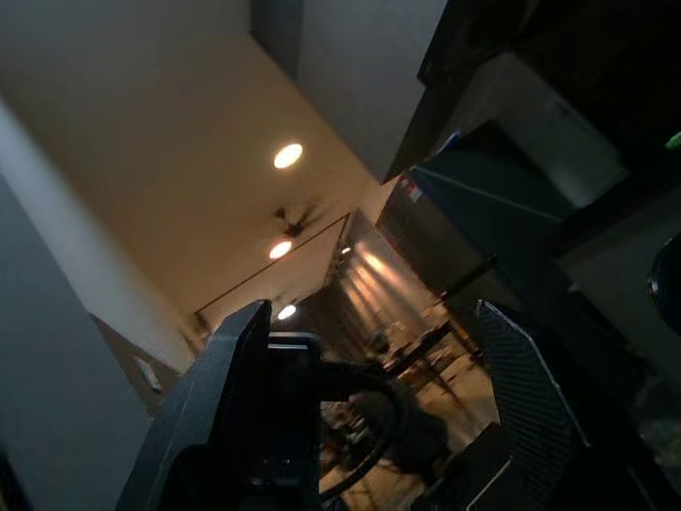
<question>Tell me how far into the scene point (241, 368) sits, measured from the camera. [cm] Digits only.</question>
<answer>8.5</answer>
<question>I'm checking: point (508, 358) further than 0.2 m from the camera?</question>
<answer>no</answer>
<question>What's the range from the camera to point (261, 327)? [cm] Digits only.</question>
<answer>10.4</answer>
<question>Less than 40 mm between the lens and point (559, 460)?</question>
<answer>no</answer>
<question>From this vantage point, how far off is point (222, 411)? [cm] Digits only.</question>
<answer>7.4</answer>
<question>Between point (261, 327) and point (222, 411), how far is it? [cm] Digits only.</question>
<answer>3.1</answer>
